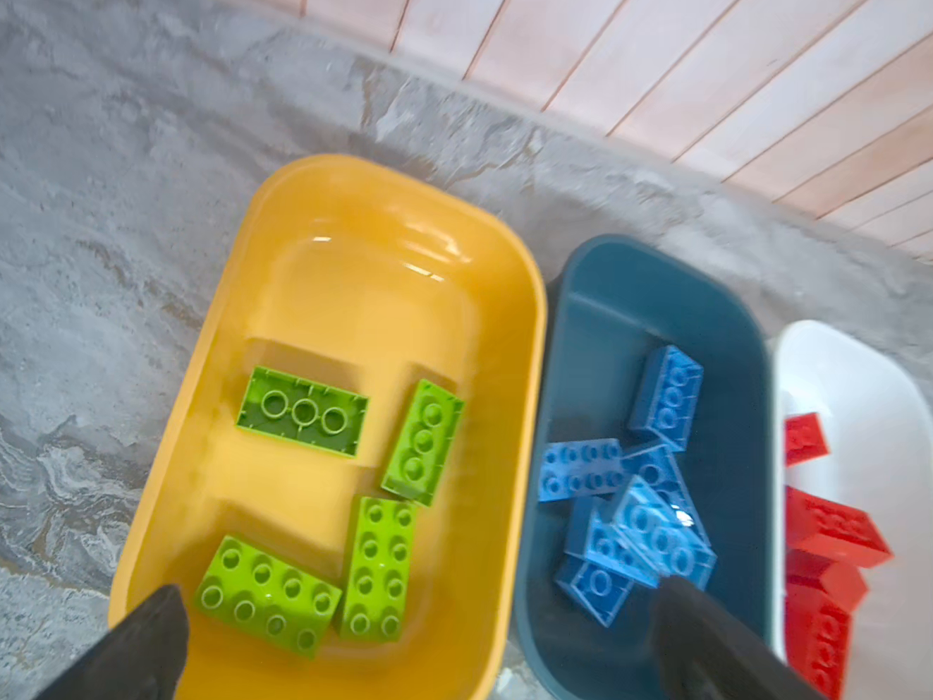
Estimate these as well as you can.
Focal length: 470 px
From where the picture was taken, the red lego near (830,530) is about 0.32 m away.
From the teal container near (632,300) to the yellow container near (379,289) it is 0.19 m.
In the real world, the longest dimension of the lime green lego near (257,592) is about 0.06 m.
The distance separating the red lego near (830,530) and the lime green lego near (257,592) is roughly 0.37 m.
